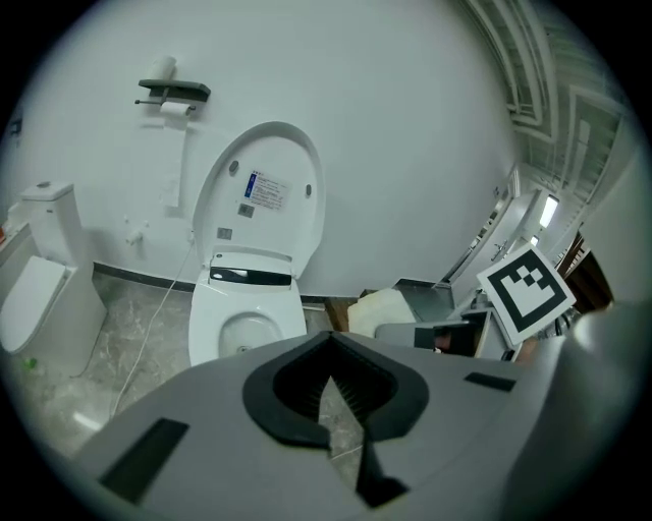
**Does the camera see the spot at column 341, row 231 from a shorter distance than the spot at column 370, row 368? Write 1 for yes and 0 for no.**
0

**Say the depth of the spot at column 187, row 239.**
62.2 cm

**depth from camera for the spot at column 451, row 218**
113.2 cm

**For this image, determine the depth of the spot at column 362, row 119.**
53.4 cm

